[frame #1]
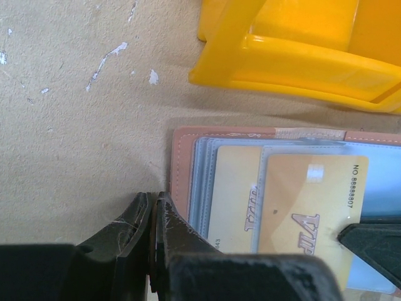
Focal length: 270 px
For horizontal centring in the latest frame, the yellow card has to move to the left.
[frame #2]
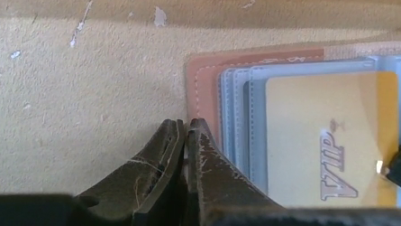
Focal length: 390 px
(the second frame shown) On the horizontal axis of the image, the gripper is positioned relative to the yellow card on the left.
